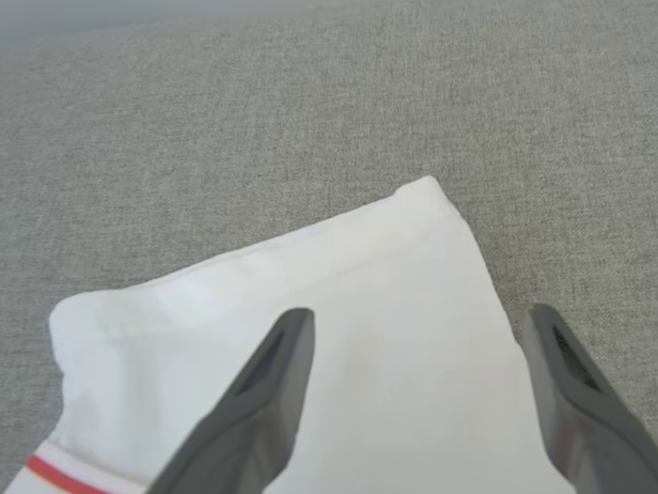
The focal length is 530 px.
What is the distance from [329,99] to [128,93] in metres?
0.08

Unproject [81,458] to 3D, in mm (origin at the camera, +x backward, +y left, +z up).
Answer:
(-149, 66, -57)

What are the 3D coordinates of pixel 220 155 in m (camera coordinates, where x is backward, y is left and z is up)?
(-0.191, 0.035, 0.030)

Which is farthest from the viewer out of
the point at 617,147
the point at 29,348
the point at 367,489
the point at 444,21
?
the point at 444,21

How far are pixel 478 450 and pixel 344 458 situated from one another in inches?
1.36

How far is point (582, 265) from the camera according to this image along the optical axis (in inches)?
5.43

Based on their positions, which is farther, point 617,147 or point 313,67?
point 313,67

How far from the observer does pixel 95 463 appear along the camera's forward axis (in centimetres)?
14.8

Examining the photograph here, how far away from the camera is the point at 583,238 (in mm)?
141

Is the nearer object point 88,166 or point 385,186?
point 385,186

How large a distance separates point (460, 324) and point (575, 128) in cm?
7.6

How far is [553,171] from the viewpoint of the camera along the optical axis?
0.15 meters

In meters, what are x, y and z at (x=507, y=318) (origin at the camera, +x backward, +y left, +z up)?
(-0.138, -0.050, -0.019)

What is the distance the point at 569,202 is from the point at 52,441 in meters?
0.16

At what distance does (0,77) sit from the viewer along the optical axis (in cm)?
24.8

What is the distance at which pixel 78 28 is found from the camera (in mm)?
459

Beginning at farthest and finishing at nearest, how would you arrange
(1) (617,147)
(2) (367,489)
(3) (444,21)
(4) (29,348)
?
1. (3) (444,21)
2. (4) (29,348)
3. (1) (617,147)
4. (2) (367,489)

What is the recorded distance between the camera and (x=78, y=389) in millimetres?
161

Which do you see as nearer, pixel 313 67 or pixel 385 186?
pixel 385 186

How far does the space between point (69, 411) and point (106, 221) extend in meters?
0.06

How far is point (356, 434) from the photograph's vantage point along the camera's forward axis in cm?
13.4

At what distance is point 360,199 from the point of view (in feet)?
0.55

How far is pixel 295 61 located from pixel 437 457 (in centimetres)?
15.1
